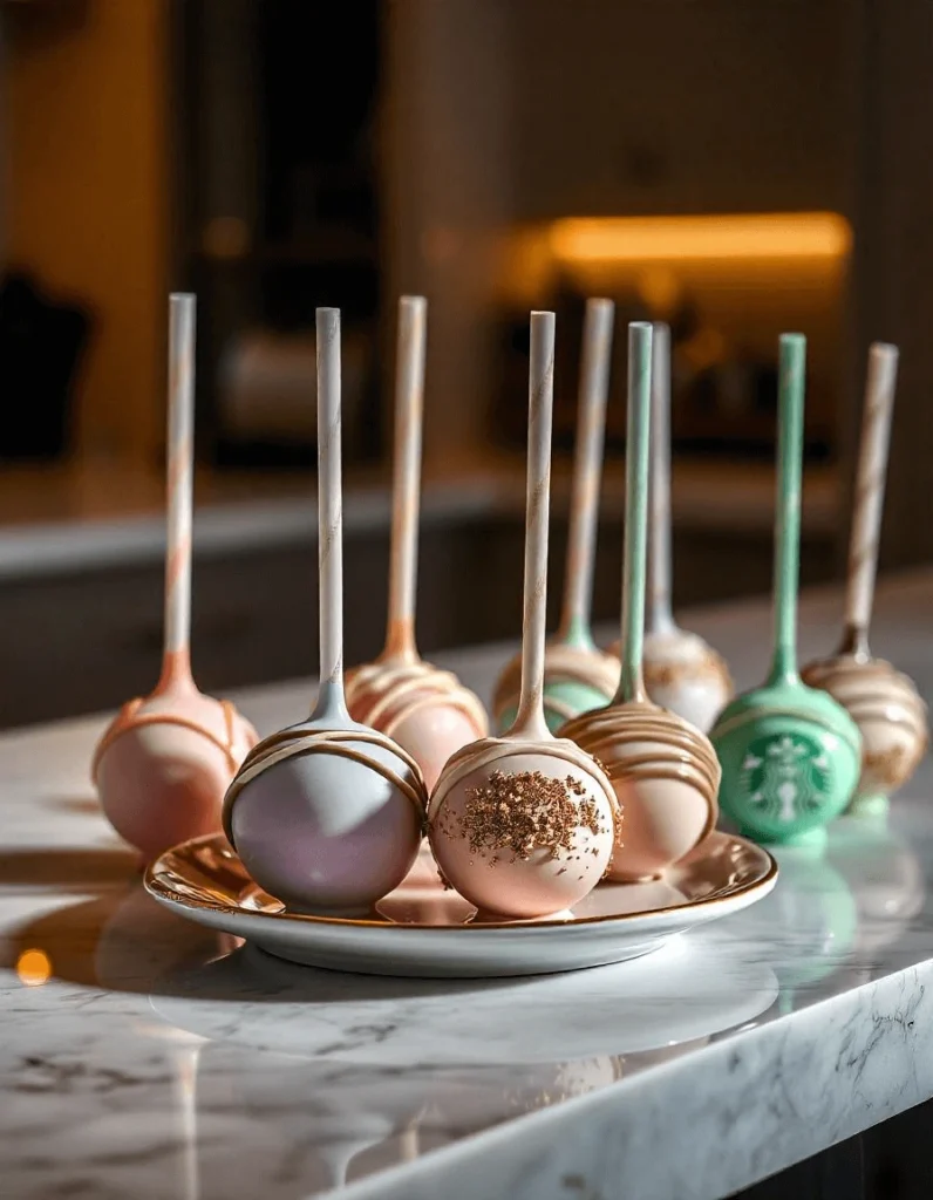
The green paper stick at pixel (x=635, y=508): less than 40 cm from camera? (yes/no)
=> No
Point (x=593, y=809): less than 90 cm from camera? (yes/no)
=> Yes
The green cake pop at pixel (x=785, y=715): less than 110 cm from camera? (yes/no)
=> Yes
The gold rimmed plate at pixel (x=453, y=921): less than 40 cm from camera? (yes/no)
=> No
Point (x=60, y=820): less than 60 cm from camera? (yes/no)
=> No
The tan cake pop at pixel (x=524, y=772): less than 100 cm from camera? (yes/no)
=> Yes
